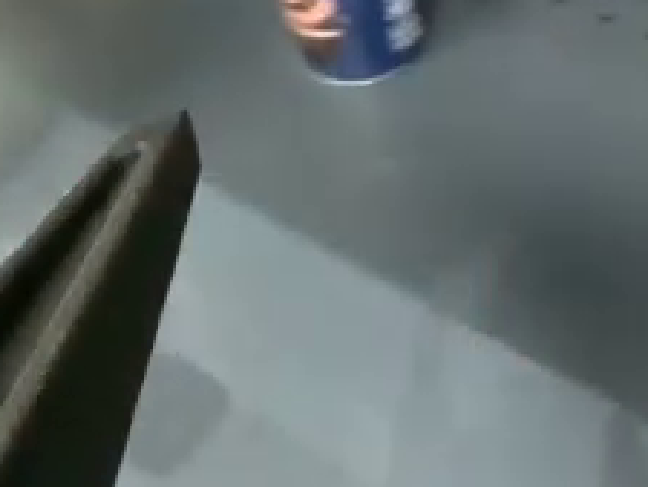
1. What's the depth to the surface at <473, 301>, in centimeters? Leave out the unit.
37
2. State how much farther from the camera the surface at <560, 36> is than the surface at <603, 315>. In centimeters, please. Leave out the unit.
8
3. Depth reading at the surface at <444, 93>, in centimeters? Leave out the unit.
43
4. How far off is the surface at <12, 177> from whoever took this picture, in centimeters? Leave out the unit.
46
